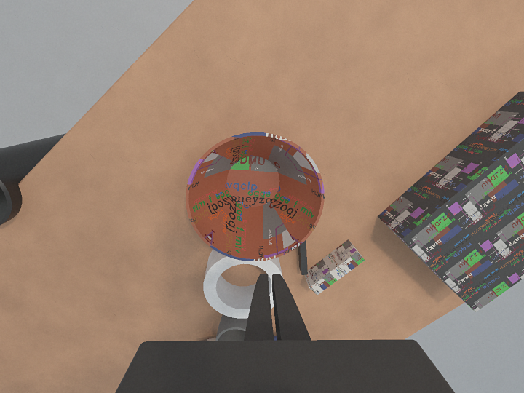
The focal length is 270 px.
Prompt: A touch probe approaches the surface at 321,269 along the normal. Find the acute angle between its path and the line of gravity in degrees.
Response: 90

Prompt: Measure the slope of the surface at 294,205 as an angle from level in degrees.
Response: 61

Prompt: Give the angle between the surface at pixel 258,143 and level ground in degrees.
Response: 62

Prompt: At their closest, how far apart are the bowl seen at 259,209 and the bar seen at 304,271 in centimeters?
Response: 4

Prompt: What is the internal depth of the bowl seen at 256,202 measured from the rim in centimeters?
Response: 7

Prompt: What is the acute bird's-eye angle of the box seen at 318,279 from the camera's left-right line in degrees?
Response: 42

